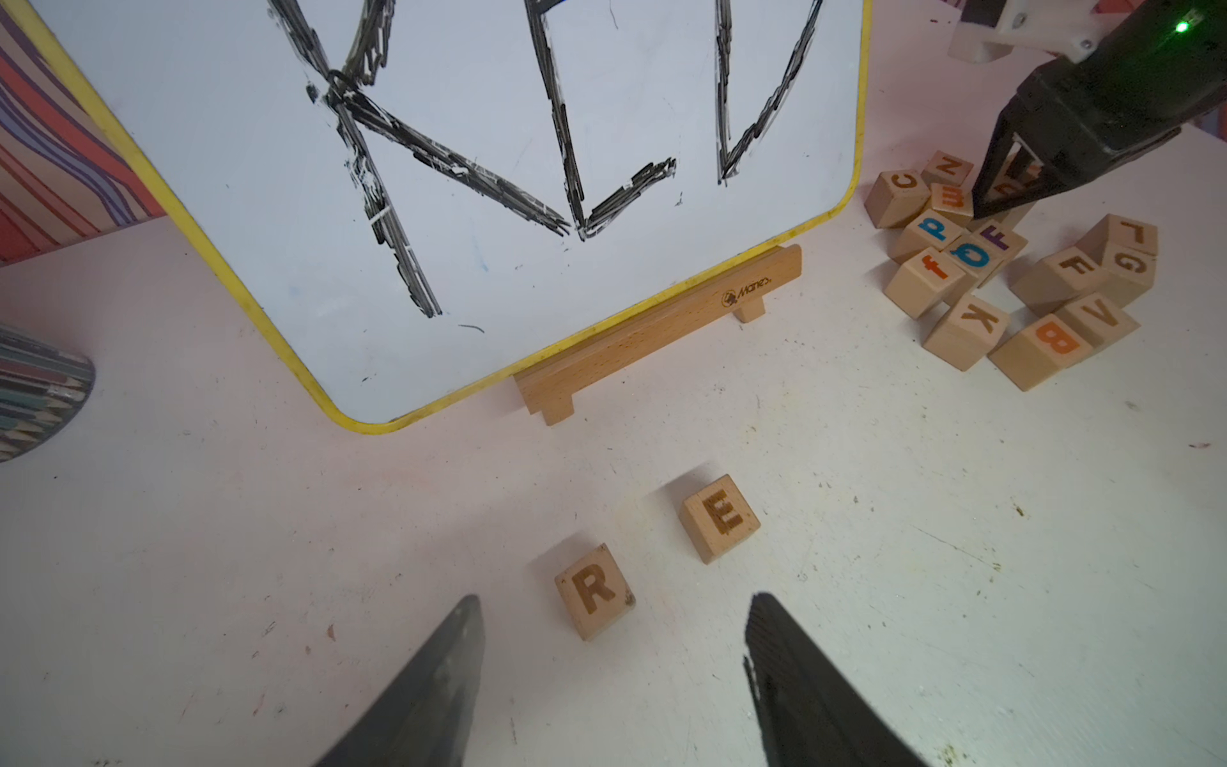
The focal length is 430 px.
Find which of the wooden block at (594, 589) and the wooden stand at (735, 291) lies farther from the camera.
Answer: The wooden stand, I'd say.
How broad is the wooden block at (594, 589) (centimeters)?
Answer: Looks like 3.0 centimeters.
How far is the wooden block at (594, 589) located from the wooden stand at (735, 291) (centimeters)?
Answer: It comes to 17.2 centimeters.
